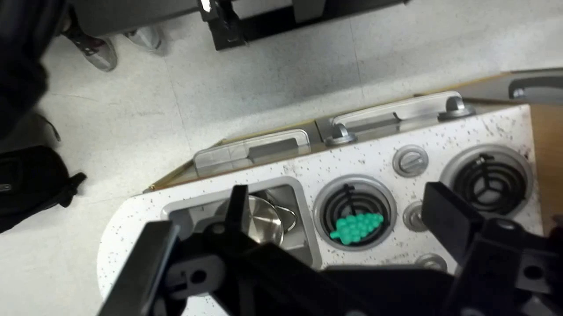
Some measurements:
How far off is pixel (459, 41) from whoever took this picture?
around 99.0 cm
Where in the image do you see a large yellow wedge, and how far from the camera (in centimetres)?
not found
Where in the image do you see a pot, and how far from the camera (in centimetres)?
(263, 222), 58.2 cm
